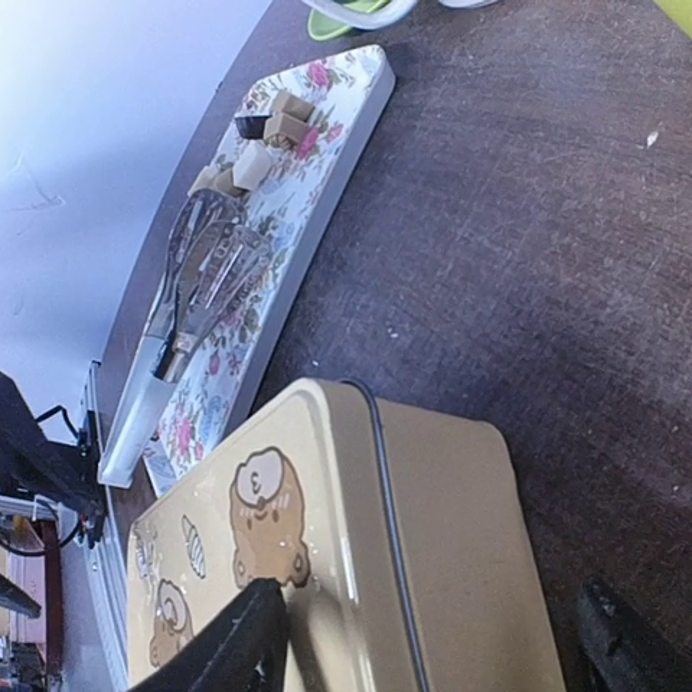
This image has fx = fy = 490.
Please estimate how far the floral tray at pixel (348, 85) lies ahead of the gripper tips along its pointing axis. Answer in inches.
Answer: 9.5in
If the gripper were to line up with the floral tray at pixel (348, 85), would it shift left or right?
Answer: left
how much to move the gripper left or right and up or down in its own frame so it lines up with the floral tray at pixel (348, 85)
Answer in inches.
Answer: left by 1.7in / up by 4.8in
